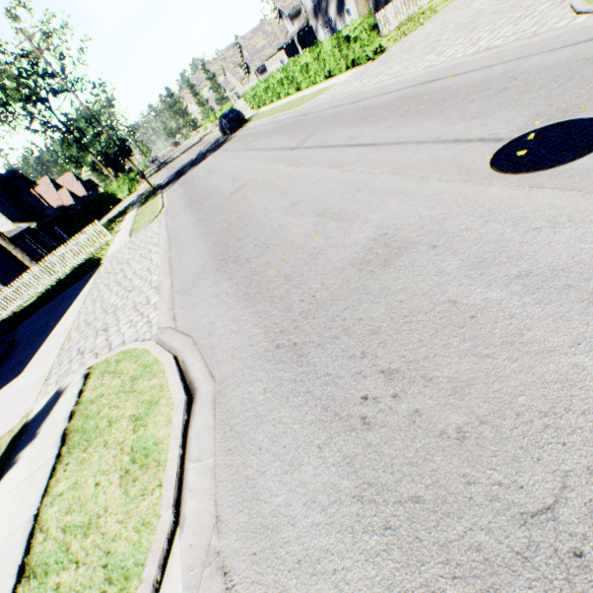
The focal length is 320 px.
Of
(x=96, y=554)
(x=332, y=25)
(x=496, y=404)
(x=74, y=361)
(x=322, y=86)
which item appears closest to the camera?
(x=496, y=404)

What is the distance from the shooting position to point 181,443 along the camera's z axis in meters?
3.19

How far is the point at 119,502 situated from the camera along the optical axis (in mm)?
3012

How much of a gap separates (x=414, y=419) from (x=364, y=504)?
659mm

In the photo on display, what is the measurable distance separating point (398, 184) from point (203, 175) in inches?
621

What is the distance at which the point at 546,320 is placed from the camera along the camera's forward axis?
2280mm

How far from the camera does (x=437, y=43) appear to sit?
1062 cm

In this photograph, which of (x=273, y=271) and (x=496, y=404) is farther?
(x=273, y=271)

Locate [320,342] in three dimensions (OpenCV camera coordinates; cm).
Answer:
(25, 49, 332)

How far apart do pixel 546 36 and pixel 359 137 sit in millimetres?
3814

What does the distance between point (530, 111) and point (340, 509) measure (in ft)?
18.3

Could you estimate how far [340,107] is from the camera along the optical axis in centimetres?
1162

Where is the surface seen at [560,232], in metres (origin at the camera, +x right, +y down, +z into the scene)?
(2.30, -0.55, 2.78)

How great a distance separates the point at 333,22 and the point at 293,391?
3855 cm

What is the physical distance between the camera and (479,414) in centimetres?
206

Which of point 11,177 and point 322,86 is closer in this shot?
point 322,86

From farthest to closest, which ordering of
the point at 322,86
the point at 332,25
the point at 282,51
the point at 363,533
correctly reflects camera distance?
the point at 282,51 → the point at 332,25 → the point at 322,86 → the point at 363,533

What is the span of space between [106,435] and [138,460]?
970mm

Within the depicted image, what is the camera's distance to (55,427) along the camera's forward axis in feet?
16.0

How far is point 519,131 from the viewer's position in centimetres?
430

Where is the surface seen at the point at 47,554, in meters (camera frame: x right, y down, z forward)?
(-2.43, 2.52, 3.01)

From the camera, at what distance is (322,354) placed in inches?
125
